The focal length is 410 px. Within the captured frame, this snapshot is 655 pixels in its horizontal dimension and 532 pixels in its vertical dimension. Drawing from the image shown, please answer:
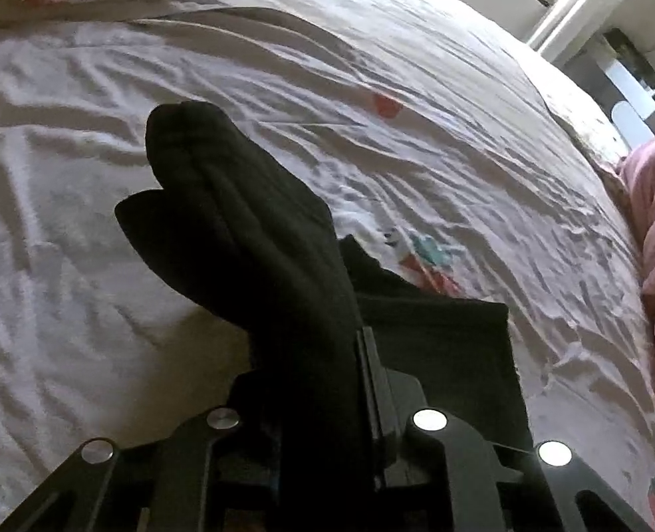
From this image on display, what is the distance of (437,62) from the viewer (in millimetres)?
729

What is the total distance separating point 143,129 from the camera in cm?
31.9

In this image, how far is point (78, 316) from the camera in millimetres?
228

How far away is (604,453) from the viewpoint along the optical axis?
37.3cm

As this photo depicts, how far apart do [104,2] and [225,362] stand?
0.41 m

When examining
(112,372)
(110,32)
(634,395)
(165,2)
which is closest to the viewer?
(112,372)

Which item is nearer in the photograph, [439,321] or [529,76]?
[439,321]

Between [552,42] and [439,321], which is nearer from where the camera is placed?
[439,321]

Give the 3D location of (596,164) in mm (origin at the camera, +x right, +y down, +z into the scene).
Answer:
(715, -258, 892)

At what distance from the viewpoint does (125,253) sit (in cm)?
26.3

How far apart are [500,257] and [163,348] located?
0.38 m

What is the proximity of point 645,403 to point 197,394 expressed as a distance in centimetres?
59.9

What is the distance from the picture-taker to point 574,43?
85.18 inches

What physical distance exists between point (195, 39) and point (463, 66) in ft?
2.06

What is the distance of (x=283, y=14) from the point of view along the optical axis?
46.7 centimetres

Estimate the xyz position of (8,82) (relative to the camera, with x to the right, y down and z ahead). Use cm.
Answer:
(-29.2, -16.3, 26.1)

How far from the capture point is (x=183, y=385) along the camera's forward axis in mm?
241

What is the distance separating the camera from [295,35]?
0.47 meters

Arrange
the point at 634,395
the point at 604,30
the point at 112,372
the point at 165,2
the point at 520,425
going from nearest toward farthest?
1. the point at 112,372
2. the point at 520,425
3. the point at 165,2
4. the point at 634,395
5. the point at 604,30

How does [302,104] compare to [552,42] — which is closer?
[302,104]

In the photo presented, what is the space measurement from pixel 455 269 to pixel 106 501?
0.40 meters

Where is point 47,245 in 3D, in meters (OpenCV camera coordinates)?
(-0.193, -0.011, 0.235)

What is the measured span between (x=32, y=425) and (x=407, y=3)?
3.718ft
